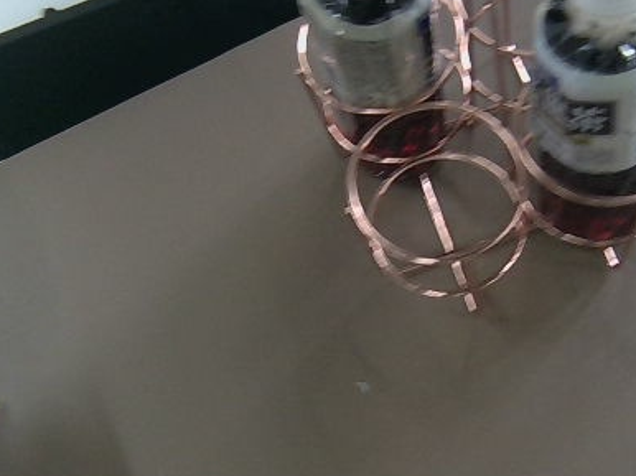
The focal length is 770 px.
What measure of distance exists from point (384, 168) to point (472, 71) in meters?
0.094

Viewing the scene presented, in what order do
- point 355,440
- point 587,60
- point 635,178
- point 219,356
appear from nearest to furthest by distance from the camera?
1. point 587,60
2. point 635,178
3. point 355,440
4. point 219,356

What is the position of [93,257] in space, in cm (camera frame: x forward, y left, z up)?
(49.9, 14.2, -1.3)

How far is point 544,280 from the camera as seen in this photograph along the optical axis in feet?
1.505

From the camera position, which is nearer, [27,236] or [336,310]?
[336,310]

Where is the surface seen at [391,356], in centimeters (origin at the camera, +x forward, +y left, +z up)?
(45.2, -4.4, -7.1)

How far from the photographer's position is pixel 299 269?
480 millimetres

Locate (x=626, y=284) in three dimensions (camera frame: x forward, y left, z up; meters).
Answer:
(0.452, -0.188, -0.028)

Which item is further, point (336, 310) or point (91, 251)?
point (91, 251)

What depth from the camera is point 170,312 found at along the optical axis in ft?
1.569

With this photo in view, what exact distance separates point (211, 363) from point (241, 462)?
0.062 meters

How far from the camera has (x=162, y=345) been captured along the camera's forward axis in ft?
1.545

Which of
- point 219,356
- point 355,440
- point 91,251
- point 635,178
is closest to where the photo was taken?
point 635,178

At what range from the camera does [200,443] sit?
1.459ft

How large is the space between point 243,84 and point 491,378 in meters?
0.259

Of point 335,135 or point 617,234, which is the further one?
point 335,135

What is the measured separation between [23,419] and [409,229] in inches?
10.14

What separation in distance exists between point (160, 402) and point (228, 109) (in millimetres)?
200

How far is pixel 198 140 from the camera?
20.58 inches

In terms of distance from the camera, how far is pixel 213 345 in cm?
46.7

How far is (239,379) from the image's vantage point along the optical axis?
457 mm

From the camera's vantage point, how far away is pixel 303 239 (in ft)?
1.598

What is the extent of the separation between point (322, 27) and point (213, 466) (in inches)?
9.81
